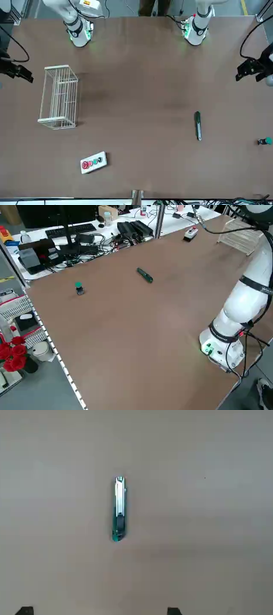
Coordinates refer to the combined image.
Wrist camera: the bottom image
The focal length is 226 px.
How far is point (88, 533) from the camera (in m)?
0.619
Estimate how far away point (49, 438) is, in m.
0.577
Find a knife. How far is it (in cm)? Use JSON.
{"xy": [119, 509], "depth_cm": 59.7}
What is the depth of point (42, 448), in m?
0.581
